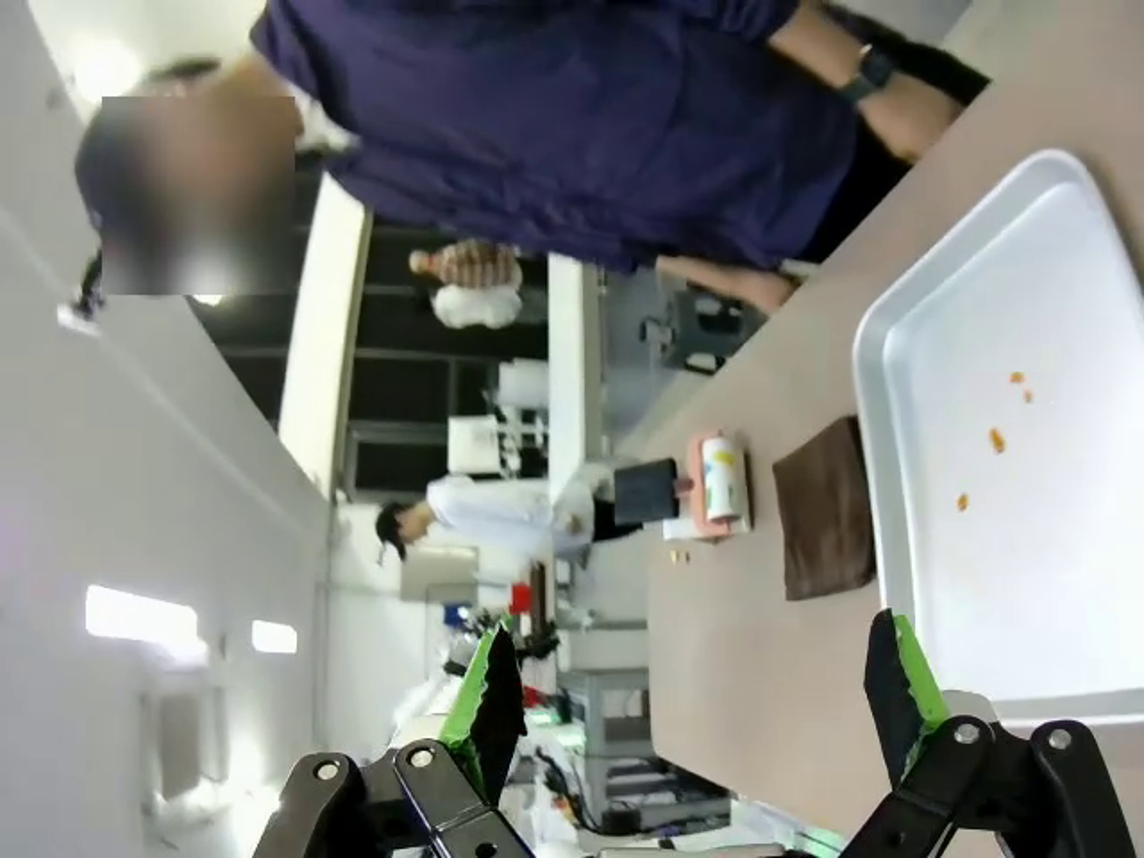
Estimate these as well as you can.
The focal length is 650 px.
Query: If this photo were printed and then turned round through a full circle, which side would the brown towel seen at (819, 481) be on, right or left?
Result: right
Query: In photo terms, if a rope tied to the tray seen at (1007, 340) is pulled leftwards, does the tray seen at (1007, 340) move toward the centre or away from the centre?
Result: toward the centre
